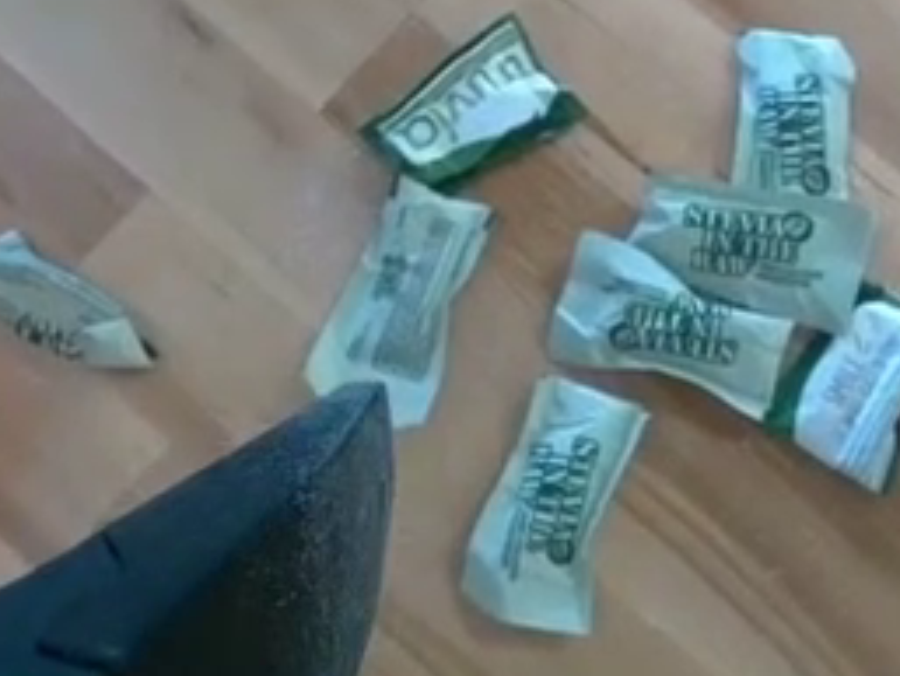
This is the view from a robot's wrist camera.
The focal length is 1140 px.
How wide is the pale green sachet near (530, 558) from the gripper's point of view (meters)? Roughly 0.03 m.
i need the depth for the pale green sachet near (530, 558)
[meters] Roughly 0.28 m.
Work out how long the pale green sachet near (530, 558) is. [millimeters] Roughly 61 mm.
